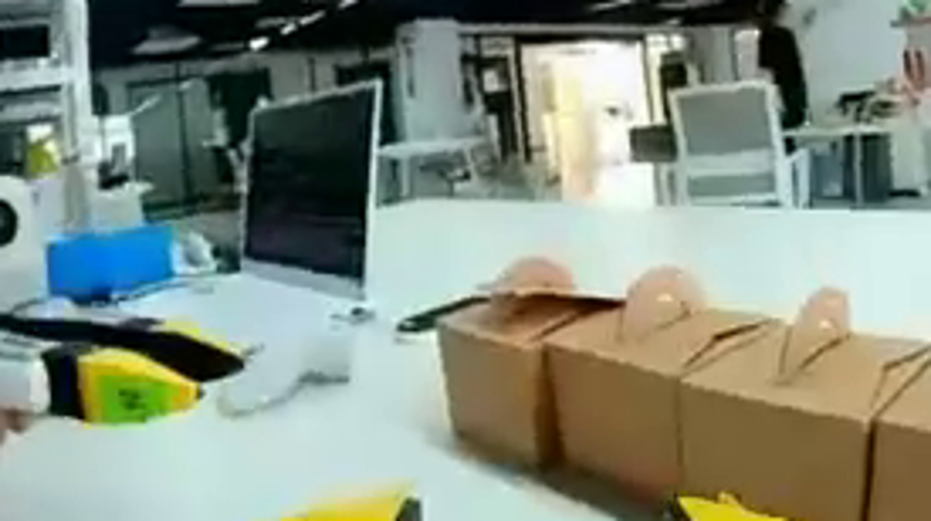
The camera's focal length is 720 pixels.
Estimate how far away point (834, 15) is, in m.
4.649
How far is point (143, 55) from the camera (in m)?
5.303
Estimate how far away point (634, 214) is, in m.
1.316
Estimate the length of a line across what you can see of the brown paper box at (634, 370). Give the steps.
True size ≈ 12.6 cm
Edges: (582, 468), (687, 274)
Apparent size = √((687 − 582)² + (468 − 274)²) = 221 px
